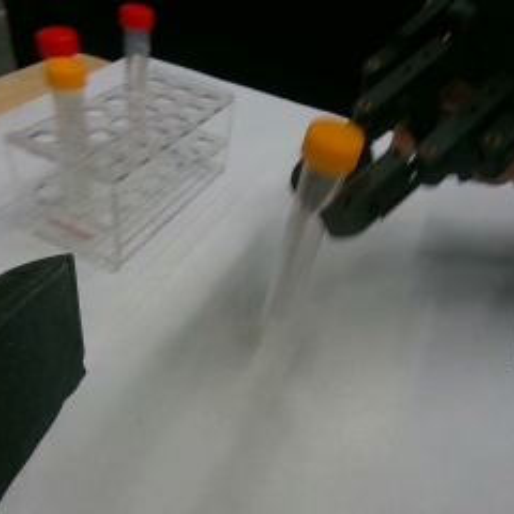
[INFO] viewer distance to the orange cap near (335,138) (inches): 6
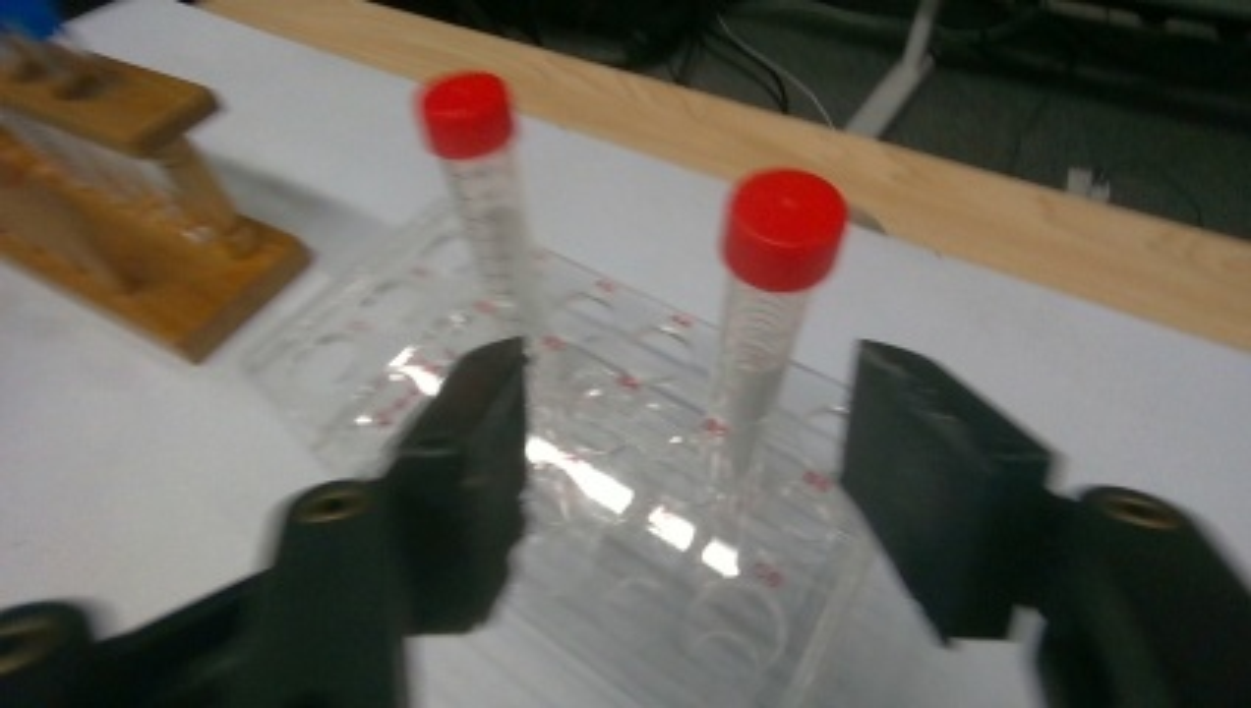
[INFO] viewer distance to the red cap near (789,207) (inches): 4
